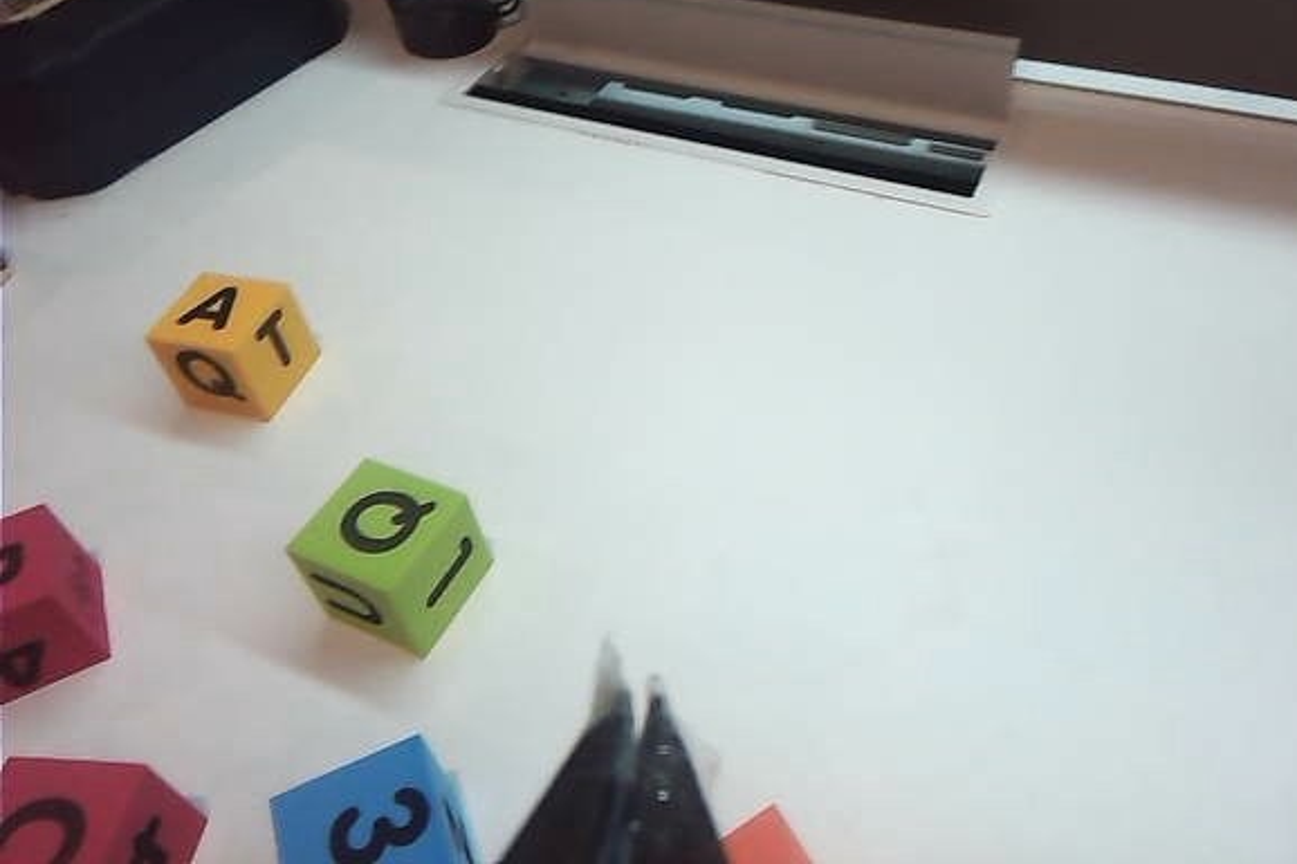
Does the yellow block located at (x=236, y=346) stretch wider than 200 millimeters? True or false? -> false
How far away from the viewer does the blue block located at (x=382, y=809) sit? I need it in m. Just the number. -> 0.327
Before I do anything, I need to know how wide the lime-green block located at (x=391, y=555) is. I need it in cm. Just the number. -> 6.9
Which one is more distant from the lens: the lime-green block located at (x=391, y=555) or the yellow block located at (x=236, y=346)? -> yellow block
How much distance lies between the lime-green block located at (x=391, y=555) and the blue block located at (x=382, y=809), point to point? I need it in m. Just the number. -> 0.097
